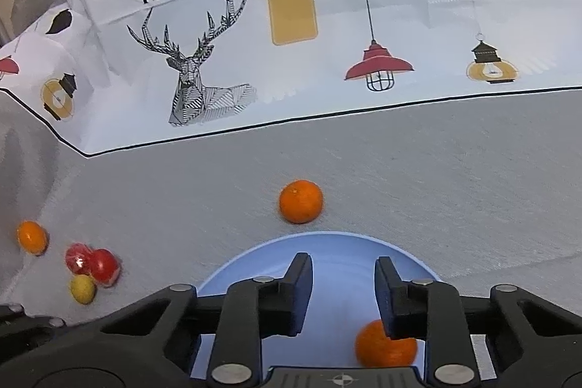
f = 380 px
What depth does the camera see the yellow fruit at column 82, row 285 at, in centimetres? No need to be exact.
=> 27
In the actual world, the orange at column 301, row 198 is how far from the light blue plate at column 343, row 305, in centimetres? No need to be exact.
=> 10
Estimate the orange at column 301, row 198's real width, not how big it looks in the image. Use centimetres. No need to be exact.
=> 4
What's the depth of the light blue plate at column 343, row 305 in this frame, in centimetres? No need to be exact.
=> 25
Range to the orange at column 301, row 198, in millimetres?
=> 308
